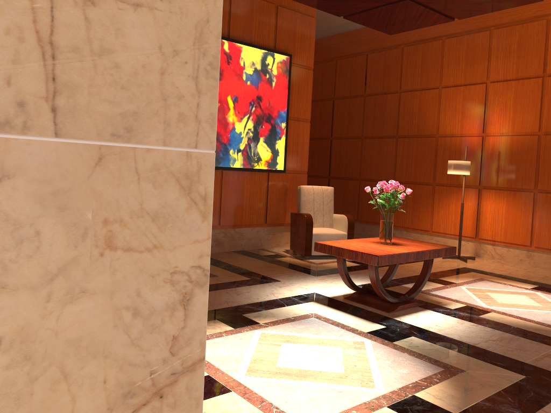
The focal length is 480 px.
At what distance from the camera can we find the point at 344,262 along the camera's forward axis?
4.26 meters

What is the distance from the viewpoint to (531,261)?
6732 millimetres

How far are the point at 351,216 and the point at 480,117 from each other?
8.72 feet

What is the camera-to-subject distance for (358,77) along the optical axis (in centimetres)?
919

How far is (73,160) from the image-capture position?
68 cm

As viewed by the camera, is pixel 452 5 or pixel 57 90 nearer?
pixel 57 90

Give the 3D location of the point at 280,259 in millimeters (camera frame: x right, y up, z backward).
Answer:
(60, -942, -6234)

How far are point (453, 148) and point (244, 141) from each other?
11.3ft

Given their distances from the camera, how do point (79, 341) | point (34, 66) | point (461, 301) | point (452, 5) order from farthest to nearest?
point (452, 5) > point (461, 301) > point (79, 341) > point (34, 66)

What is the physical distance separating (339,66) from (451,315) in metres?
6.53

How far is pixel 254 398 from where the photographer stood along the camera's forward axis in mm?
2427

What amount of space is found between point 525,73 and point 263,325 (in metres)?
5.55

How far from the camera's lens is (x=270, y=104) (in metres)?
6.79

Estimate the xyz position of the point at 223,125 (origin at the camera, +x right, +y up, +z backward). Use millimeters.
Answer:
(-694, 819, -6311)

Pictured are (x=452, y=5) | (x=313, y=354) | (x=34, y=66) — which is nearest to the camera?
(x=34, y=66)

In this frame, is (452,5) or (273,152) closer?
(452,5)

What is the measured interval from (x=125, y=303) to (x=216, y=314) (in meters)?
3.13

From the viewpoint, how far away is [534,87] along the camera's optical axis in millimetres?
6698

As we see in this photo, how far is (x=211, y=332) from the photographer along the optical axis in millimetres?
3352

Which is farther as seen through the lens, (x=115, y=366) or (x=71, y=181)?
(x=115, y=366)

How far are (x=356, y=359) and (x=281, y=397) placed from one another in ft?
2.40

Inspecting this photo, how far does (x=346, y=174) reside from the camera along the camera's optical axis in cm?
939

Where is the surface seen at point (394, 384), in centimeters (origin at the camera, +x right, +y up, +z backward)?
(66, -111, -267)
